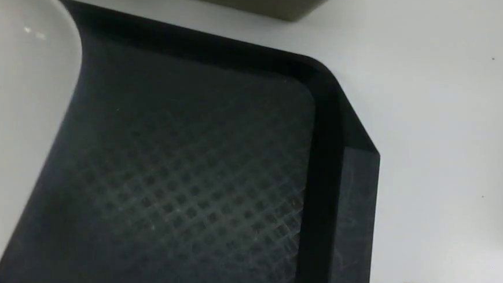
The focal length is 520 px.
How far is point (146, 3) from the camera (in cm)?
37.9
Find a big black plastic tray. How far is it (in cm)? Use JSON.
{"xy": [179, 282], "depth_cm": 33.2}
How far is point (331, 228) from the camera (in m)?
0.334
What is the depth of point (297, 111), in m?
0.374
